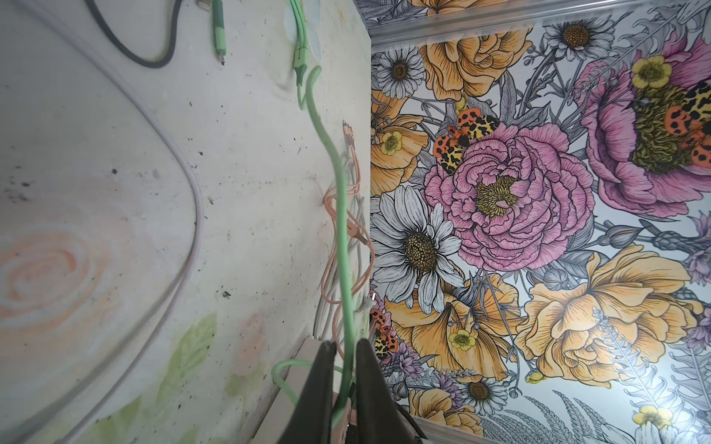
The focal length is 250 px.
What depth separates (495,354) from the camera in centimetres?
66.7

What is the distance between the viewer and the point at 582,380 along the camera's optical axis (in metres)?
0.608

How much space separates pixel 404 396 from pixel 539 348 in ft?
1.311

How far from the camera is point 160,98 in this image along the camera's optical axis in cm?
14.1

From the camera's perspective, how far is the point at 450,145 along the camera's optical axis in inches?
24.80

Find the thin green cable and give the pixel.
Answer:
(340, 215)

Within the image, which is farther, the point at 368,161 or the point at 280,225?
the point at 368,161

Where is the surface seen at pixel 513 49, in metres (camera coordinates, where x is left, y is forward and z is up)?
(-0.375, 0.560, 0.345)

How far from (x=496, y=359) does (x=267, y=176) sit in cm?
75.6

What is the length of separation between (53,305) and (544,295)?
2.641 feet

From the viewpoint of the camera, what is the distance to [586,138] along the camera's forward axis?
54.1cm

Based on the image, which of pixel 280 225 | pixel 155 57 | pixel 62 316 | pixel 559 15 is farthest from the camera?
pixel 559 15

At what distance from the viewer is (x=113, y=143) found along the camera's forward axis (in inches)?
4.79

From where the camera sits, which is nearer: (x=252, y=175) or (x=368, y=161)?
(x=252, y=175)

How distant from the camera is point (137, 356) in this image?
13.6 centimetres

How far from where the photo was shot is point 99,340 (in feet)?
0.391

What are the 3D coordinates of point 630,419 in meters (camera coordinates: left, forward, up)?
(-0.668, 0.587, -0.451)

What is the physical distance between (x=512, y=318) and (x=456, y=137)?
1.498 ft
